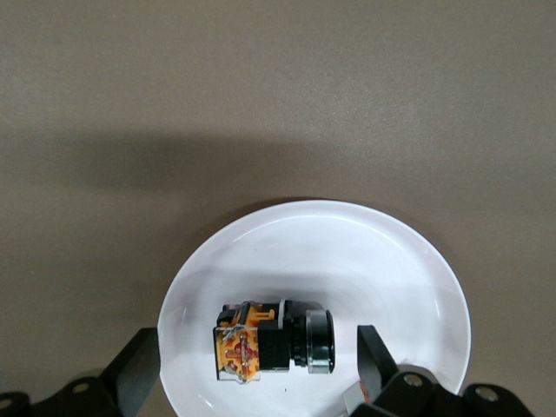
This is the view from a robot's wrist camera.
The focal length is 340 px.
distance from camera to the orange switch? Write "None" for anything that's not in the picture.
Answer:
approx. 18.2 centimeters
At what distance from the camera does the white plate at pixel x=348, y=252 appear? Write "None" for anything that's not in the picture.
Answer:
approx. 19.8 centimeters
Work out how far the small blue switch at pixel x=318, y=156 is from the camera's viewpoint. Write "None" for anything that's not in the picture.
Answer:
None
